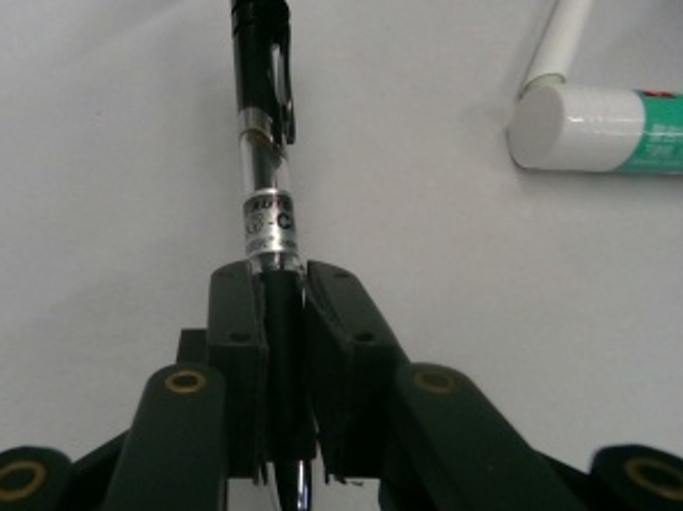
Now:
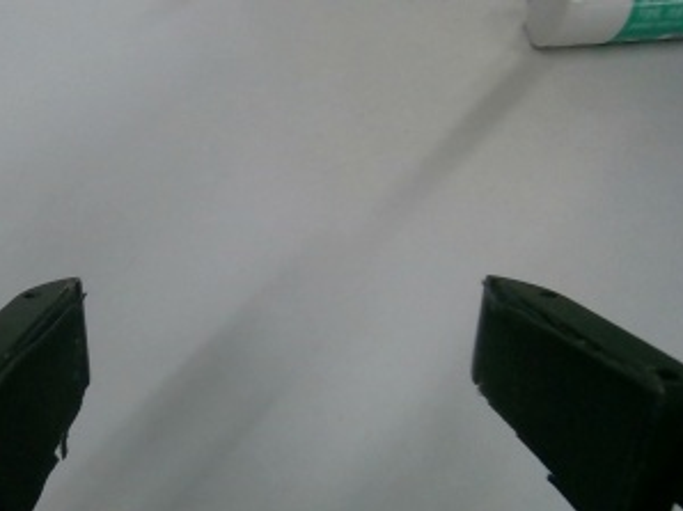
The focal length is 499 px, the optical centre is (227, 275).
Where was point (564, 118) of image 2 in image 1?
[542, 266]
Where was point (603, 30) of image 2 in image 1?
[603, 161]
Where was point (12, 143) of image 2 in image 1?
out of view
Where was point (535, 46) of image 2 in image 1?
[518, 165]
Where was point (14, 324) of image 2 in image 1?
on the gripper
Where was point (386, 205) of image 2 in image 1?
hidden
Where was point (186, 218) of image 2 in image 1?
[24, 373]
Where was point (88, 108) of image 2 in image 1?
out of view
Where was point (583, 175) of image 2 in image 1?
[554, 351]
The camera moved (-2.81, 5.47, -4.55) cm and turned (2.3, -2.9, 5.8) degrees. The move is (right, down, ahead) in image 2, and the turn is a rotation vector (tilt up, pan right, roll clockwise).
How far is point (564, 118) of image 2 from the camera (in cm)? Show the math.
In image 1: (542, 266)
Lens distortion: small
With the camera's turn undone = (542, 266) rotated by (-2.3, 2.9, -5.8) degrees = (576, 252)
Shift in y = 252 - 118 = 134 px
Pixels from centre = 252 - 275 = -23 px
Depth = (focal length * move down - pixels from centre * move ahead) / shift = (499 * 5.47 - (-23) * (-4.55)) / 134 = (2729.53 - 104.65) / 134 = 2624.88 / 134 = 19.6 cm
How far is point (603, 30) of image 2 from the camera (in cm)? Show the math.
In image 1: (603, 161)
Lens distortion: small
With the camera's turn undone = (603, 161) rotated by (-2.3, 2.9, -5.8) degrees = (627, 138)
Shift in y = 138 - 30 = 108 px
Pixels from centre = 138 - 275 = -137 px
Depth = (focal length * move down - pixels from centre * move ahead) / shift = (499 * 5.47 - (-137) * (-4.55)) / 108 = (2729.53 - 623.35) / 108 = 2106.18 / 108 = 19.5 cm
